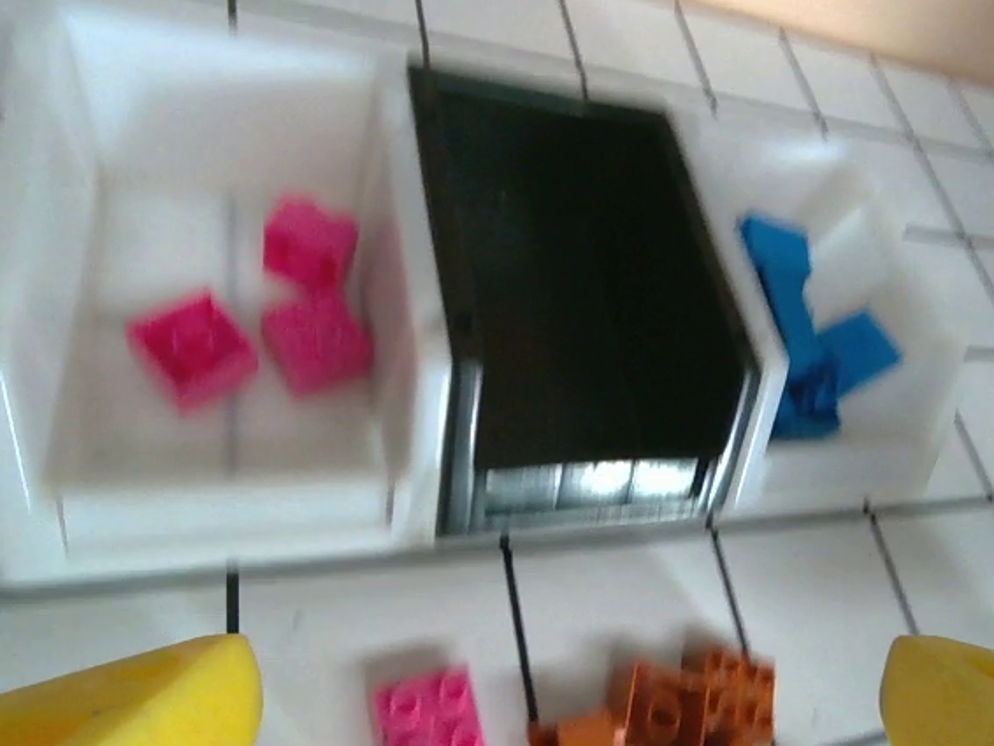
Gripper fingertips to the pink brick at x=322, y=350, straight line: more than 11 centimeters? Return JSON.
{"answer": true}

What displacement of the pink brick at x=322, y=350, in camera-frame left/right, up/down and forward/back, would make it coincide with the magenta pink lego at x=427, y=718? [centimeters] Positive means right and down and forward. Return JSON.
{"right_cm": 5, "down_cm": 12, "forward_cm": -4}

